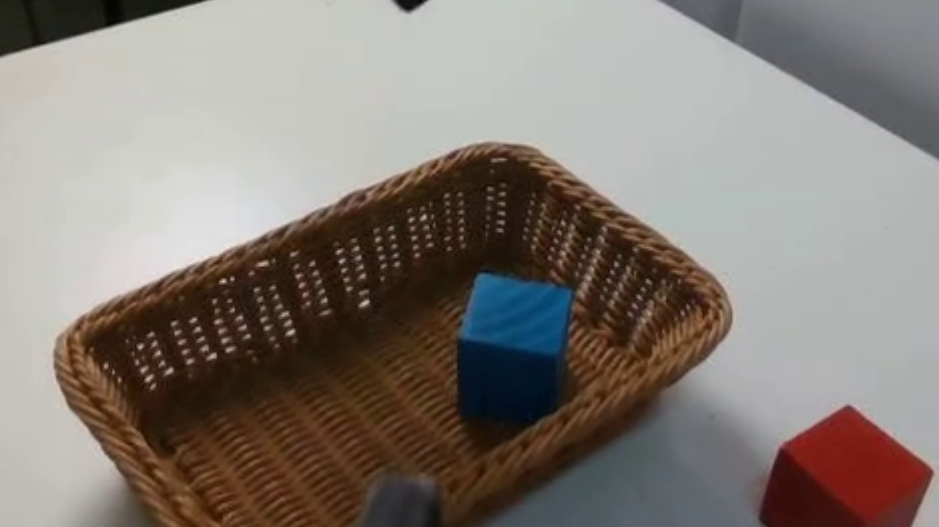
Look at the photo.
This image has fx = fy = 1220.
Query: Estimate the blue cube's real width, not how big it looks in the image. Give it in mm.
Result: 51 millimeters.
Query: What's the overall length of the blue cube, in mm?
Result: 71 millimeters.
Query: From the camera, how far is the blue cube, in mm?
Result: 584 millimeters.
